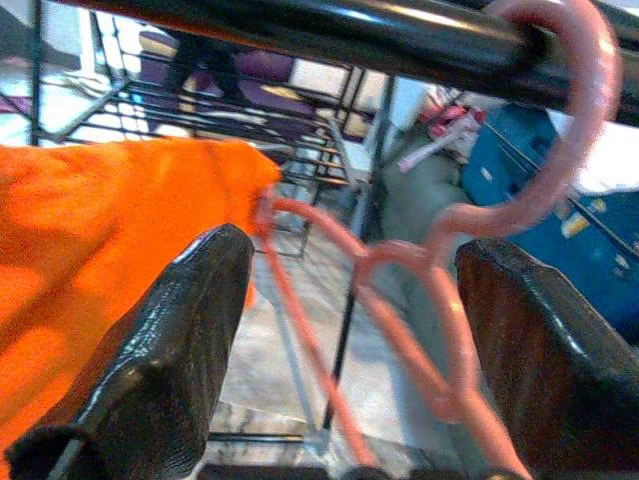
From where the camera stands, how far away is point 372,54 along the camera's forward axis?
0.108 meters

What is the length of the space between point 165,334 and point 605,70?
114mm

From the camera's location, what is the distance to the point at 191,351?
0.063 metres

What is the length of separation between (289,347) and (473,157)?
0.685 m

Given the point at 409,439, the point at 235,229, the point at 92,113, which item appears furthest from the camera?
the point at 409,439

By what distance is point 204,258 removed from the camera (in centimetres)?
7.9

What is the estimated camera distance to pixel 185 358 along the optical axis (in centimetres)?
6.1

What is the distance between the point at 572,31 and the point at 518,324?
75 millimetres

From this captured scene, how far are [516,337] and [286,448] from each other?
850mm

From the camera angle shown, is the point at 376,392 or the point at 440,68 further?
the point at 376,392

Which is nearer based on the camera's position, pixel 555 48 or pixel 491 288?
pixel 491 288

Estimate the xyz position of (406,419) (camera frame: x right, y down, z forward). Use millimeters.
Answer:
(201, 419, 930)

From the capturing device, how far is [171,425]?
0.062 metres

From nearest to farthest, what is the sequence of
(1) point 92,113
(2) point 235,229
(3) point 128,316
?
1. (3) point 128,316
2. (2) point 235,229
3. (1) point 92,113

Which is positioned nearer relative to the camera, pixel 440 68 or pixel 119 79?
pixel 440 68

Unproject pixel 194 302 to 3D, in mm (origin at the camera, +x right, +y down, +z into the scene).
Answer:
(-20, 11, 66)

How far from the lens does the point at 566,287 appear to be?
7.1 cm

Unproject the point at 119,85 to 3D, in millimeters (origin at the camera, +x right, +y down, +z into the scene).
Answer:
(-388, -293, 783)

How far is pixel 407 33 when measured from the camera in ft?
0.343

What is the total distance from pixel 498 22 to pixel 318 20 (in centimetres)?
4.9

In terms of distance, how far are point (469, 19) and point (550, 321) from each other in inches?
3.24

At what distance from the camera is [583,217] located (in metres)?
0.652

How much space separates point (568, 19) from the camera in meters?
0.099
